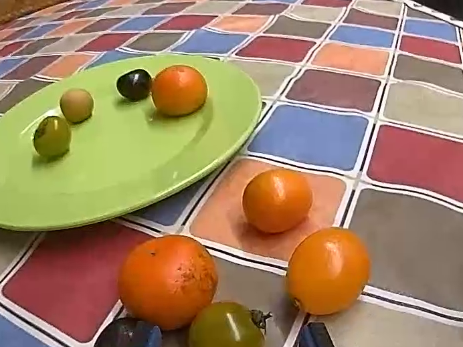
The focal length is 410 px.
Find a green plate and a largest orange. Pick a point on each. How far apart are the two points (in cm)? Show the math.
Green plate: pixel (114, 169), depth ≈ 25.1 cm
Largest orange: pixel (166, 281), depth ≈ 15.0 cm
Gap across the image ≈ 7.5 cm
Depth gap = 25.1 - 15.0 = 10.1 cm
Distance = sqrt(gap across the image^2 + depth gap^2) = sqrt(7.5^2 + 10.1^2) = 12.6 cm
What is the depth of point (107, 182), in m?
0.242
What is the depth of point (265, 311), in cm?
17.1
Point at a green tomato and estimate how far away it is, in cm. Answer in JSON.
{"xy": [225, 337], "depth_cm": 14.0}
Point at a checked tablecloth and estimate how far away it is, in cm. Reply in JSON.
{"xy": [422, 169], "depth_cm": 22.8}
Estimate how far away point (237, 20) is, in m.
0.472
